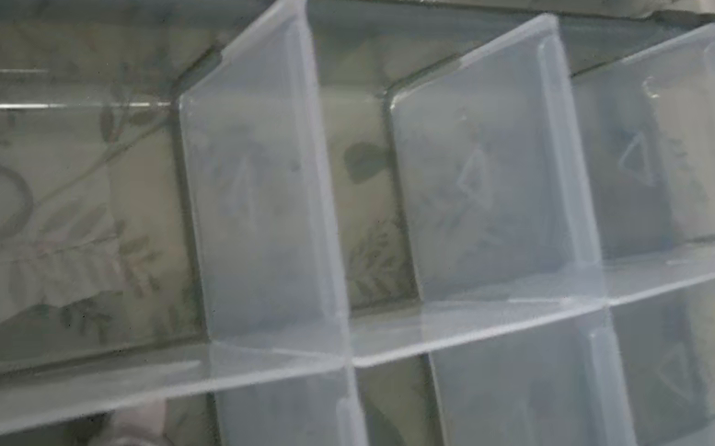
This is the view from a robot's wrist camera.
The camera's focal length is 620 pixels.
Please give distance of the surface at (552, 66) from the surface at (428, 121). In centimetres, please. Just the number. 3.9
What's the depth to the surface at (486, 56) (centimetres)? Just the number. 17.5
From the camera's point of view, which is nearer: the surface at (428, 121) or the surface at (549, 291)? surface at (549, 291)
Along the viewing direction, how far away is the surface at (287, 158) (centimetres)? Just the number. 11.8
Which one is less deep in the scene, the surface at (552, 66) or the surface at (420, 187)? surface at (552, 66)
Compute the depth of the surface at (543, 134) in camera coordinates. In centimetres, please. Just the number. 16.5
